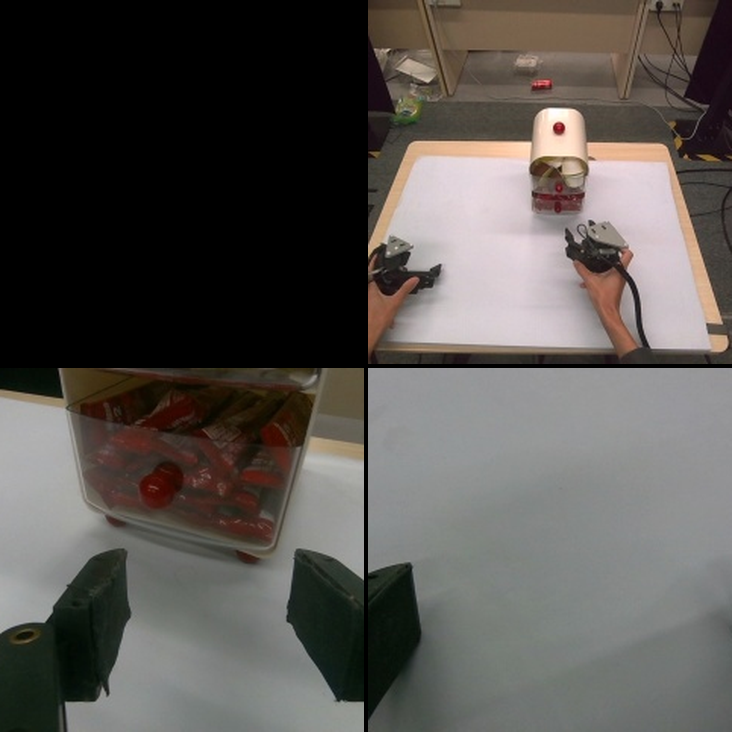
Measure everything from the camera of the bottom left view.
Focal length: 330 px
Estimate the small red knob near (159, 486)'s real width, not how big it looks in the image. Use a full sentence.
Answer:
In reality, the small red knob near (159, 486) is 0.7 in wide.
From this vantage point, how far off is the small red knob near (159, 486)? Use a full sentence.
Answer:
The camera sees the small red knob near (159, 486) at a depth of 6.1 in.
